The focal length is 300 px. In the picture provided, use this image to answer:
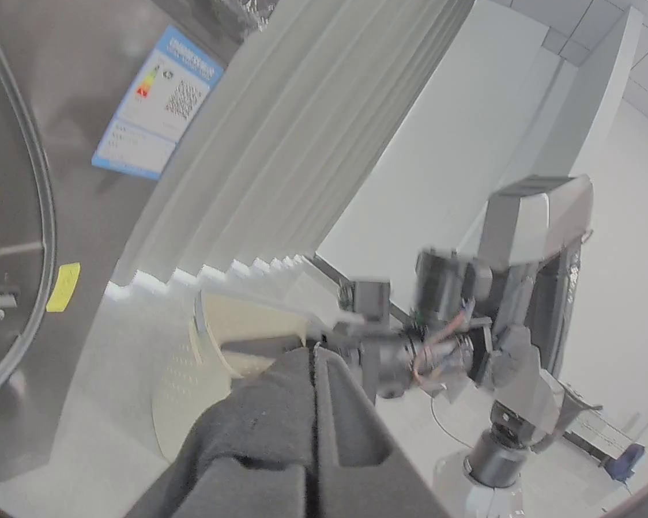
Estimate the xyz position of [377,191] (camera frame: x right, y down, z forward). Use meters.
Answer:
(0.435, -0.533, 2.333)

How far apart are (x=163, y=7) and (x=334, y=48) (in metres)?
0.988

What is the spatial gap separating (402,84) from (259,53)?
53.51 inches

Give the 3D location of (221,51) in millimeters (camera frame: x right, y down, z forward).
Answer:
(-79, -157, 185)

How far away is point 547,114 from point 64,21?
2.912m

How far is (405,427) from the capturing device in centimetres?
129.5

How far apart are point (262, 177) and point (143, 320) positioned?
685 mm

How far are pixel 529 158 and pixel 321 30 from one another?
2098 mm

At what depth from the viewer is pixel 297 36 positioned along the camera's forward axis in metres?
0.746

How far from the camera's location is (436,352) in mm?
251

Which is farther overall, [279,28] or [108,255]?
[279,28]

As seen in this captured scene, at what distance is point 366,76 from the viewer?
1240 mm

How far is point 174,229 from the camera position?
3.142ft

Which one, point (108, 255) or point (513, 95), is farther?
point (513, 95)

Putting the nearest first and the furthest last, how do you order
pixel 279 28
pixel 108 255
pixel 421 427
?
pixel 108 255 → pixel 279 28 → pixel 421 427

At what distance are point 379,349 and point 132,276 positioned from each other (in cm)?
92.4

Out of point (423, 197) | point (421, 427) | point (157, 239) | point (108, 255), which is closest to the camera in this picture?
point (108, 255)

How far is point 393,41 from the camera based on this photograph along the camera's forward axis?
3.922 ft

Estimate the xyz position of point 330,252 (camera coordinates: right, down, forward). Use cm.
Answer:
(5.5, -5.5, 250.1)

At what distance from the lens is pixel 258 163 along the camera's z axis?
1.061 meters

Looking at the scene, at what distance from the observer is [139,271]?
3.168 feet

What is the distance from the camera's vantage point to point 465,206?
2.232m
